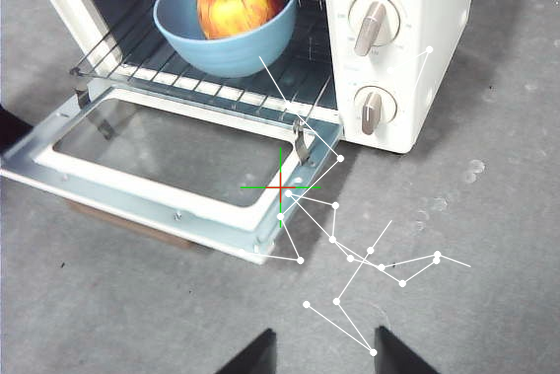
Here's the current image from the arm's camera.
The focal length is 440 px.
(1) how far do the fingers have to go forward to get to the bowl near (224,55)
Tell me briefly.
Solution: Still 26.8 centimetres.
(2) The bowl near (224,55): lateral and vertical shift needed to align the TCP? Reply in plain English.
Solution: 7.7 centimetres left and 7.7 centimetres up to line up with the bowl near (224,55).
